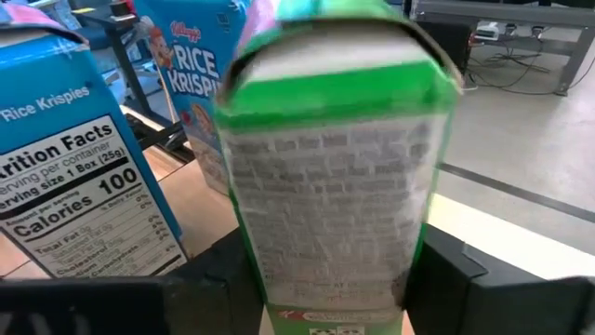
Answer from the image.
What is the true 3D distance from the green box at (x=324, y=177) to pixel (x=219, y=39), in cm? roughly 8.9 centimetres
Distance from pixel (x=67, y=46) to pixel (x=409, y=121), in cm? About 8.5 centimetres apart.
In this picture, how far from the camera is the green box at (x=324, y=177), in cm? Roughly 5.6 centimetres from the viewpoint.
